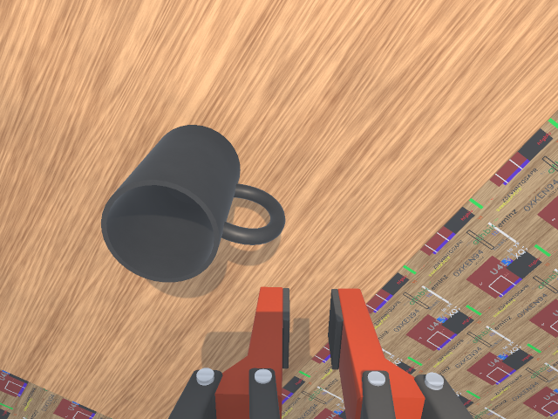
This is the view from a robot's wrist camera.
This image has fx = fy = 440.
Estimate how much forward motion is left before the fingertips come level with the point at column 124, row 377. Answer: 19.4 cm
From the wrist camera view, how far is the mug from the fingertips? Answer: 17.8 cm
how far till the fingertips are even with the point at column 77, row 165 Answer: 18.5 cm
